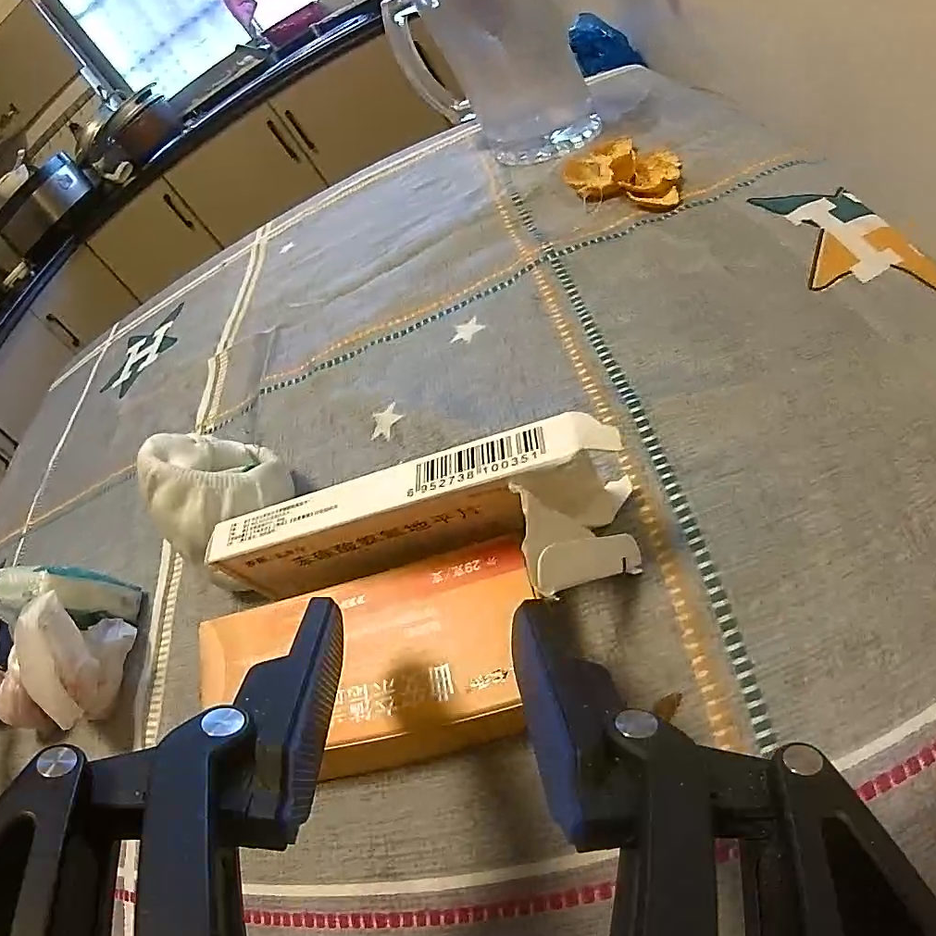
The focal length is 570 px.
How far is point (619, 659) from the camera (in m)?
0.14
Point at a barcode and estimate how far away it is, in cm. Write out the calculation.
Pixel: (508, 451)
Endpoints: (416, 478), (544, 440)
Size in the image = √((544 - 416)² + (478 - 440)²) = 134 px
Actual size ≈ 3.2 cm
Distance from the camera = focal length · actual size / size in the image = 570 · 3.2 / 134 = 13.6 cm
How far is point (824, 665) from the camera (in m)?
0.11
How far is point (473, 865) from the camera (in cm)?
11.8
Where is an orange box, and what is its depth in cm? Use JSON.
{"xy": [426, 685], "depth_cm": 13.1}
